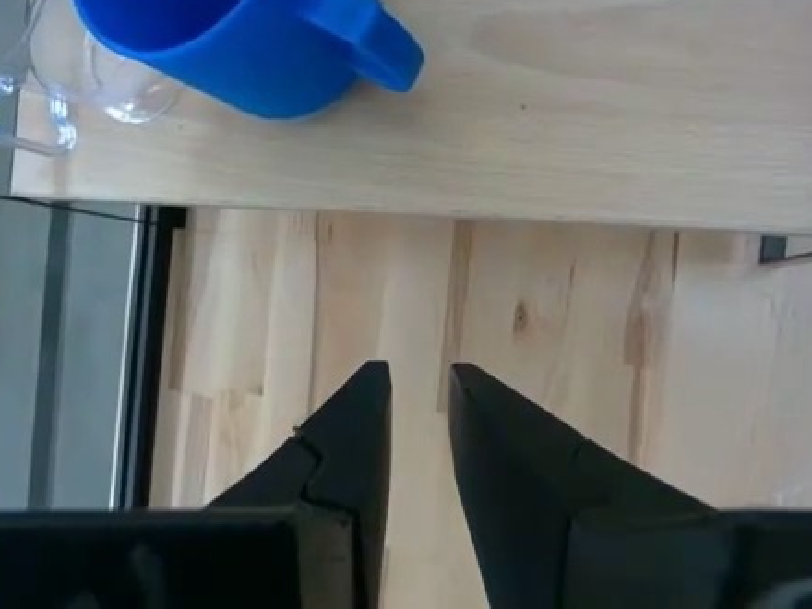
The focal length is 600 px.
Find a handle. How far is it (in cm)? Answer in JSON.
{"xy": [342, 10], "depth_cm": 18.4}
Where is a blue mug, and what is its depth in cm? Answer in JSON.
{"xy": [255, 19], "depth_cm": 17.6}
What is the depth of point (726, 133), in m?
0.204
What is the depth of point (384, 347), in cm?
40.1
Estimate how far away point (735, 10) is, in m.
0.204
